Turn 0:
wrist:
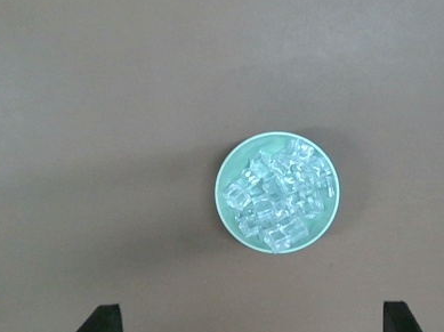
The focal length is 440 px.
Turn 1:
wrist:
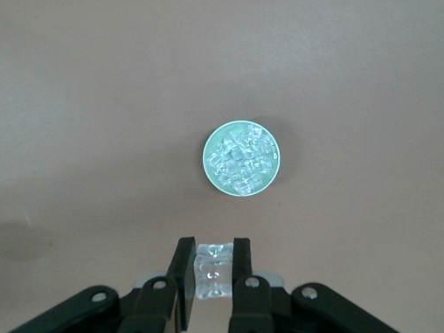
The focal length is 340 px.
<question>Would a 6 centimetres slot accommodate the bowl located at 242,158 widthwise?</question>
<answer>no</answer>
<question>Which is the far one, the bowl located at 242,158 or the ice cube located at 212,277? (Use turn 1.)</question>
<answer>the bowl</answer>
